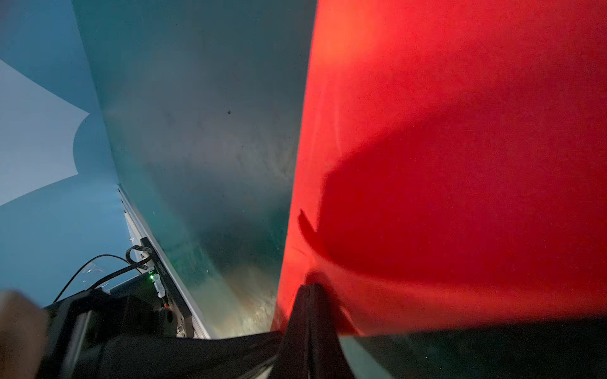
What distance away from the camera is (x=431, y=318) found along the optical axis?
0.063m

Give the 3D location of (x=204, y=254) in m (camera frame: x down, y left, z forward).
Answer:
(0.068, 0.094, 0.198)

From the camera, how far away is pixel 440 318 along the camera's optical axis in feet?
0.202

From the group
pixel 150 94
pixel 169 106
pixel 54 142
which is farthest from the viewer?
pixel 54 142

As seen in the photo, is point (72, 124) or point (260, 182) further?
point (72, 124)

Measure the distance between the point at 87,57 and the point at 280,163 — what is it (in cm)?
52.8

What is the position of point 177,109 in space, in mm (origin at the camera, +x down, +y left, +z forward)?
(-46, 94, 156)

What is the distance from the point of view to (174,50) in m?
0.137

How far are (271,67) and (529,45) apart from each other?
0.072 m

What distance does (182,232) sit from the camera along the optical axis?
23.0 centimetres

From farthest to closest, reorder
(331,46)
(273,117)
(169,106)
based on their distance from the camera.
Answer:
(169,106) > (273,117) > (331,46)

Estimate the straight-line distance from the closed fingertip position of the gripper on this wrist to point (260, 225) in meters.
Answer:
0.042

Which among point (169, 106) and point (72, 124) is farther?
point (72, 124)

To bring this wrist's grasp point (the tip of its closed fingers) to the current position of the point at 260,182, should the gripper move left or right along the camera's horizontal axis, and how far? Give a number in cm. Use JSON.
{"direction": "left", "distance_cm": 2.1}

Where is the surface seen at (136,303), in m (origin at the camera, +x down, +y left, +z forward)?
(0.075, 0.106, 0.133)

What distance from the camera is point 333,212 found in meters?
0.077

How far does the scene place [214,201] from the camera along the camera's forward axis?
0.153 meters

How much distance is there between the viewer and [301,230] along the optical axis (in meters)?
0.092

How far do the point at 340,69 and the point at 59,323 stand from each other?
0.517 feet

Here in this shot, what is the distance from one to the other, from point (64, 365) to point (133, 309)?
0.041 meters

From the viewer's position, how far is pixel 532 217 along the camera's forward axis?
1.69 inches

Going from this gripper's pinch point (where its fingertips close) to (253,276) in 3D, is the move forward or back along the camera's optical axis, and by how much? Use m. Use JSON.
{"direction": "forward", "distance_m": 0.044}

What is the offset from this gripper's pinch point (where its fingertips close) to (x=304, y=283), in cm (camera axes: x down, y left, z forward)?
(-0.4, -0.1, 0.4)

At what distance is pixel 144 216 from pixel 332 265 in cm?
41.6

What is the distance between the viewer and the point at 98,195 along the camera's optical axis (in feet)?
1.653

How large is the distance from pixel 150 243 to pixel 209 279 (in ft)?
0.872

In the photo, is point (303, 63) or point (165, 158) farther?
point (165, 158)
